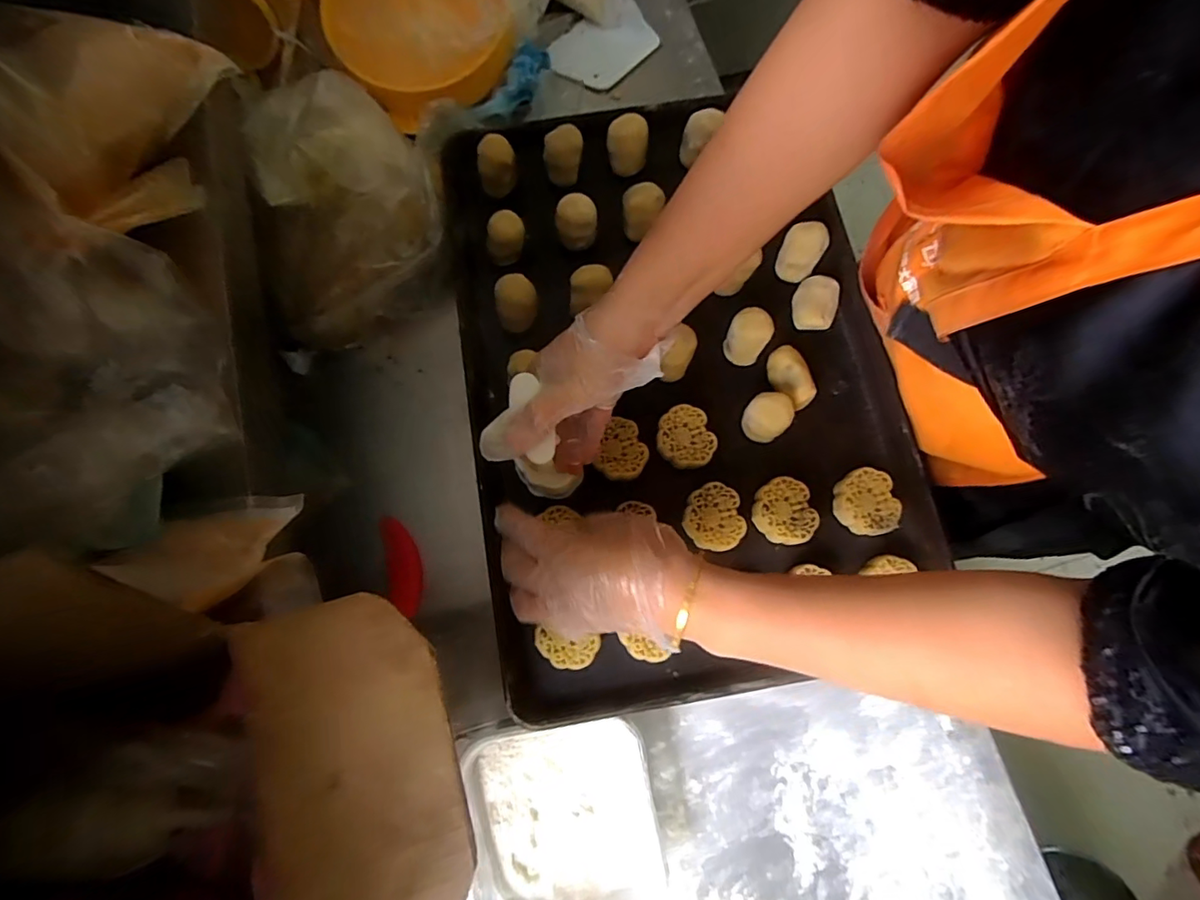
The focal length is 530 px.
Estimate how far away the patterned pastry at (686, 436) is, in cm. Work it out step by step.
Edge pixels: (686, 404), (686, 469)
Real size ≈ 6.2 cm
Size in pixels = 469 - 404 = 65 px
Depth = focal length · real size / size in pixels = 530 · 6.2 / 65 = 50.6 cm
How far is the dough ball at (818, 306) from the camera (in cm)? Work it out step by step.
Edge pixels: (815, 275), (815, 331)
Real size ≈ 5.6 cm
Size in pixels = 331 - 275 = 56 px
Depth = focal length · real size / size in pixels = 530 · 5.6 / 56 = 53.0 cm
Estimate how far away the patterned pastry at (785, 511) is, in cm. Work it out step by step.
Edge pixels: (785, 476), (785, 545)
Real size ≈ 6.5 cm
Size in pixels = 545 - 476 = 69 px
Depth = focal length · real size / size in pixels = 530 · 6.5 / 69 = 49.9 cm
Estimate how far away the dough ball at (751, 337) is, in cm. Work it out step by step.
Edge pixels: (764, 310), (728, 361)
Real size ≈ 6.0 cm
Size in pixels = √((764 - 728)² + (361 - 310)²) = 62 px
Depth = focal length · real size / size in pixels = 530 · 6.0 / 62 = 51.3 cm
